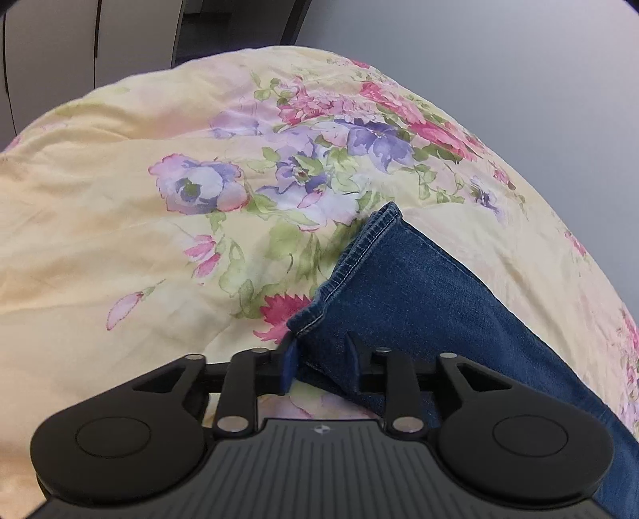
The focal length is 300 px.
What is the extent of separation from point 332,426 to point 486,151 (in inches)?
26.13

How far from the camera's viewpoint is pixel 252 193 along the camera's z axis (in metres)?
0.23

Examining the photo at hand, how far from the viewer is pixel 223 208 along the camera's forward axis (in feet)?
0.68

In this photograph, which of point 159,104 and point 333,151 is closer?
point 159,104

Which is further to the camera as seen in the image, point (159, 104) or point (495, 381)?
point (159, 104)

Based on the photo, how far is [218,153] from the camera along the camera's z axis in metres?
0.23

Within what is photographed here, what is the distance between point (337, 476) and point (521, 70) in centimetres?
178.3

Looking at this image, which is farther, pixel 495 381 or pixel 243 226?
pixel 243 226

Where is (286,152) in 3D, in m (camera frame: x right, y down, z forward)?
(-0.032, -0.109, 0.267)

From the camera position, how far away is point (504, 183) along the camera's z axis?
18.27 inches

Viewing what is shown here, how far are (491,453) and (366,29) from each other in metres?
2.01

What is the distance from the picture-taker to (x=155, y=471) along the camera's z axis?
4.1 cm

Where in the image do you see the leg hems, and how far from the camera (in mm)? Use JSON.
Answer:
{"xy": [360, 260], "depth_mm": 215}

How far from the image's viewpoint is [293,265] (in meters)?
0.21

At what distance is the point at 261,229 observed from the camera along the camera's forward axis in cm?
20.4

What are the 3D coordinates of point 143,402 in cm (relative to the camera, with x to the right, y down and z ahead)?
(-4.5, 3.5, 6.1)

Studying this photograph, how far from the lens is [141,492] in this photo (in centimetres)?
3.5

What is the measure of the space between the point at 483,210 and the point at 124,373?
411 millimetres
